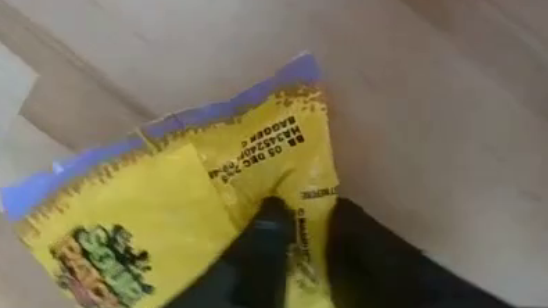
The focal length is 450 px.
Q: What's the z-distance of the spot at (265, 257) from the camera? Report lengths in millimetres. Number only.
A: 74
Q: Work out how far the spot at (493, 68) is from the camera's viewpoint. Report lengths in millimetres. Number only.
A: 88
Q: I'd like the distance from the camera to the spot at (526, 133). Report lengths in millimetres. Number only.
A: 90
